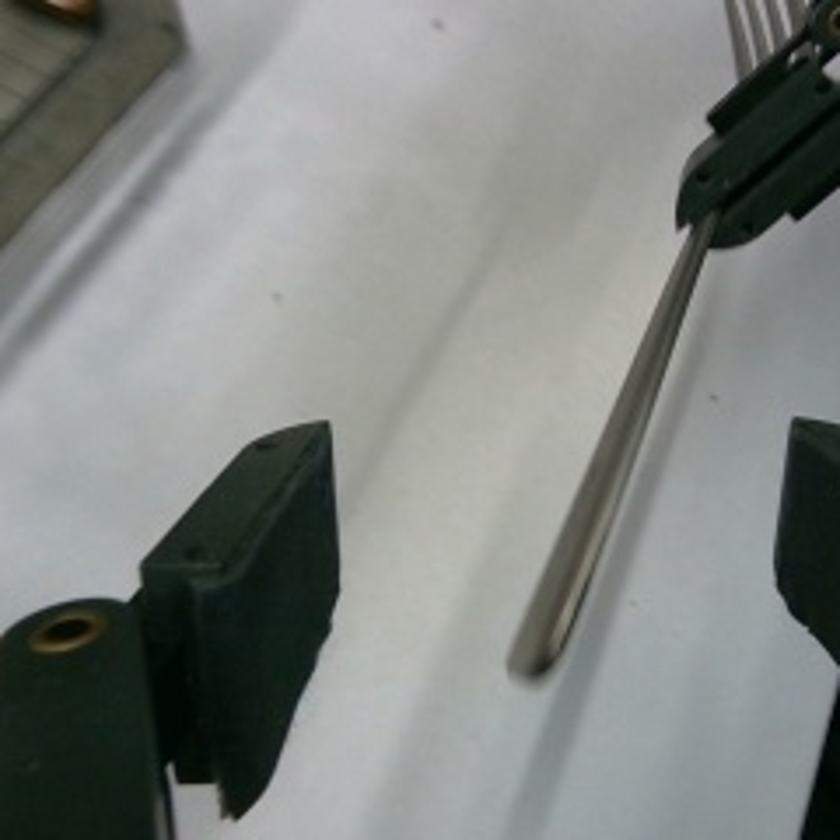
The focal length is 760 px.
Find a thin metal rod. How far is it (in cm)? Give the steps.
Location: (554, 607)
Opposite edges: (527, 674), (711, 216)
Size in pixels = sqrt((711 - 527)^2 + (674 - 216)^2) = 494 px
Physical size ≈ 12.3 cm
Distance = focal length * physical size / size in pixels = 760 * 12.3 / 494 = 18.9 cm
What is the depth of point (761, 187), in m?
0.158
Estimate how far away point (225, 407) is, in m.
0.211
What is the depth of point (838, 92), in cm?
14.6
